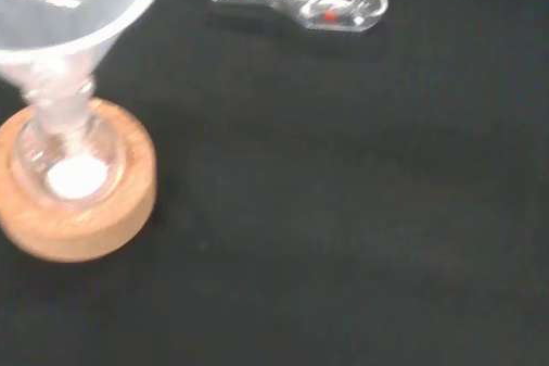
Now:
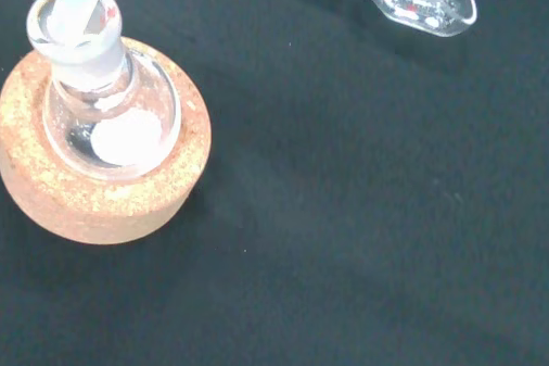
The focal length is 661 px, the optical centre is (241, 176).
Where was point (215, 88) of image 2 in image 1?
[162, 119]
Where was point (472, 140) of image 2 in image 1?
[396, 113]
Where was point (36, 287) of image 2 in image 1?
[38, 301]
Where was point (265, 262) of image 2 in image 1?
[221, 249]
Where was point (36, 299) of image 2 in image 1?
[39, 310]
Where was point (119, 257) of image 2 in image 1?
[101, 267]
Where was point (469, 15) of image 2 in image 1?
[379, 7]
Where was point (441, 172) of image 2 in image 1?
[369, 146]
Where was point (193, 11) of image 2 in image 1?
[137, 62]
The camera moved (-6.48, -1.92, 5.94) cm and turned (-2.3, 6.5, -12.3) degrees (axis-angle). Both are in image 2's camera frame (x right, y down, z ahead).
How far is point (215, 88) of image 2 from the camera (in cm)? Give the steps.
Match in image 1: (162, 119)
Lens distortion: small
With the camera's turn undone = (162, 119) rotated by (2.3, -6.5, 12.3) degrees = (102, 67)
Disparity in x = 102 - 215 = -113 px
Pixels from centre = 102 - 241 = -139 px
Depth = (focal length · move right - pixels from centre · move ahead) / disparity = (661 · (-6.48) - (-139) · 5.94) / (-113) = (-4283.28 - (-825.66)) / (-113) = -3457.62 / (-113) = 30.6 cm
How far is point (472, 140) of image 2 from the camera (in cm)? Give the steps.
Match in image 1: (396, 113)
Lens distortion: small
With the camera's turn undone = (396, 113) rotated by (2.3, -6.5, 12.3) degrees = (332, 114)
Disparity in x = 332 - 472 = -140 px
Pixels from centre = 332 - 241 = 91 px
Depth = (focal length · move right - pixels from centre · move ahead) / disparity = (661 · (-6.48) - 91 · 5.94) / (-140) = (-4283.28 - 540.54) / (-140) = -4823.82 / (-140) = 34.5 cm
